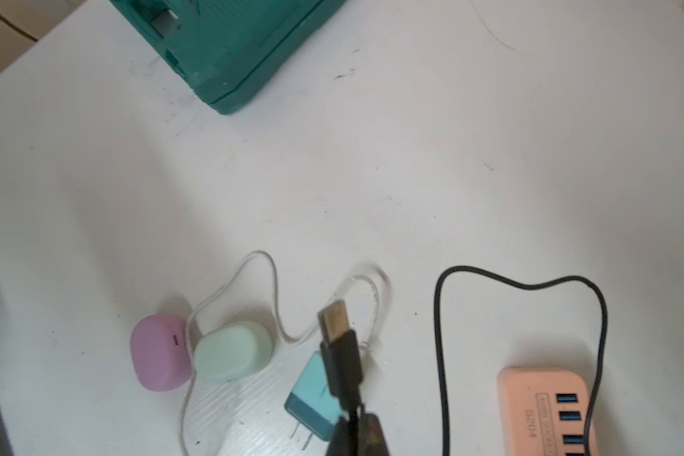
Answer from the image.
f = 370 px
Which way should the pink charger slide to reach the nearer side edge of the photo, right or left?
left
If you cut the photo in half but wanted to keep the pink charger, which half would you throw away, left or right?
right
